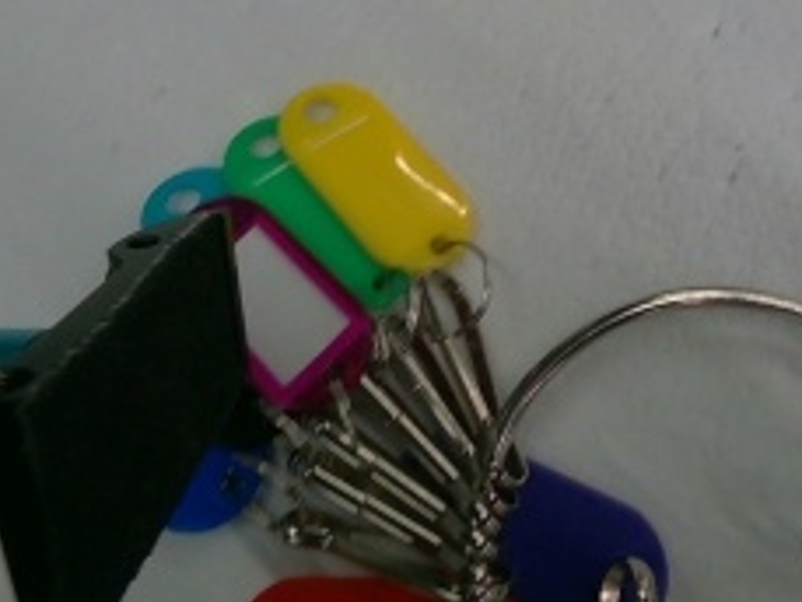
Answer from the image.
[request] Ignore everything else; how wide is the yellow tag at [386, 187]? Measure in millimetres. Leave out the unit.
[reply] 21
